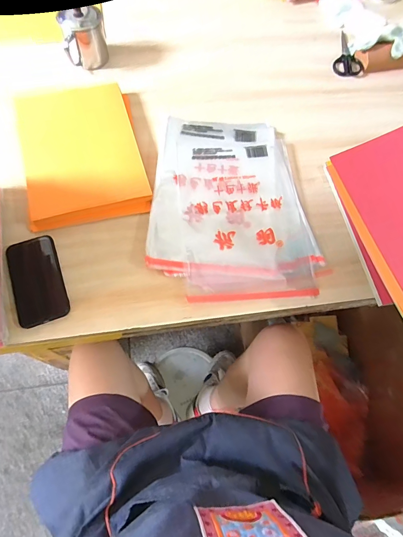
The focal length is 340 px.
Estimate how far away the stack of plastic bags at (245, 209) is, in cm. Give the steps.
Edges: (234, 124), (234, 300)
Real span parallel to the image plane ≈ 32.8 cm
Span in the image = 300 - 124 = 176 px
Depth = focal length × real span / span in the image = 340 × 32.8 / 176 = 63.4 cm
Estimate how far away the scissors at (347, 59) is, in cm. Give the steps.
Edges: (341, 32), (363, 72)
Real span parallel to the image plane ≈ 11.4 cm
Span in the image = √((363 - 341)² + (72 - 32)²) = 46 px
Depth = focal length × real span / span in the image = 340 × 11.4 / 46 = 84.3 cm
